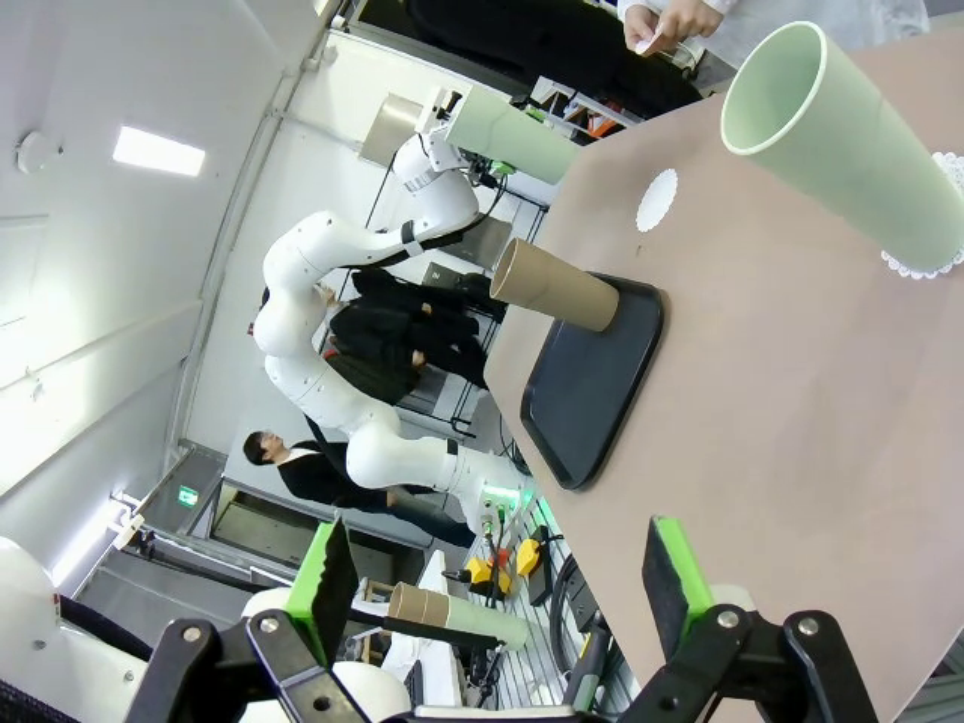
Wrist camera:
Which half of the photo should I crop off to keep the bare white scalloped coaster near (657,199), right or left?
left
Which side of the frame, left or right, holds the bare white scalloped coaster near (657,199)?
right
